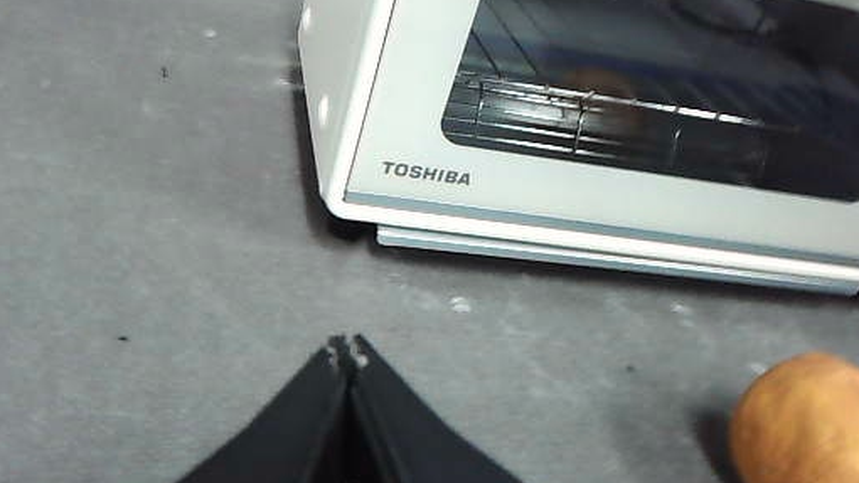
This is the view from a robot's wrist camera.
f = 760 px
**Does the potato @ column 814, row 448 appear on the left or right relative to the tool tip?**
Hmm, right.

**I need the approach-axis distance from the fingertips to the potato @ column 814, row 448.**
I'd say 10.9 cm.

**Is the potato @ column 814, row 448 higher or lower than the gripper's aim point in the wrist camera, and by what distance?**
Looks like 9.6 cm down.

